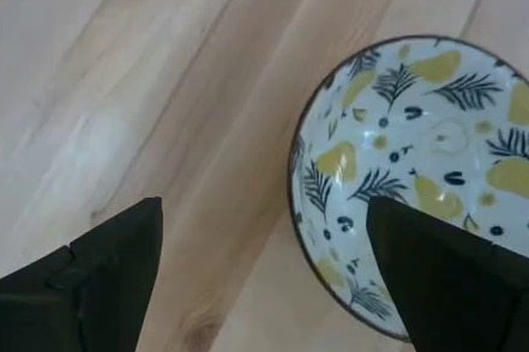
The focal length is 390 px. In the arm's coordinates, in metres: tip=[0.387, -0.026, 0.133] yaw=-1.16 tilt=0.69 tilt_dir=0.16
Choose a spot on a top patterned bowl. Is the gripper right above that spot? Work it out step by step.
Top patterned bowl: pixel (427, 132)
Spot straight below the gripper: (219, 241)
Gap right in the image ≈ 0.099 m
Gap up in the image ≈ 0.051 m
Image right, in the arm's axes = (cos(yaw), sin(yaw)) = (cos(-1.16), sin(-1.16)) = (0.399, -0.917)
Image up, in the arm's axes = (-sin(yaw), cos(yaw)) = (0.917, 0.399)
Move = gap right × image right + gap up × image up = 0.099 × (0.399, -0.917) + 0.051 × (0.917, 0.399) = (0.086, -0.070) m
New position = tip + move = (0.387, -0.026) + (0.086, -0.070) = (0.473, -0.096) m
Length of the move = √(0.086² + (-0.070)²) = 0.111 m
Lined up (within 0.02 m)? 0.111 ≥ 0.02, so no
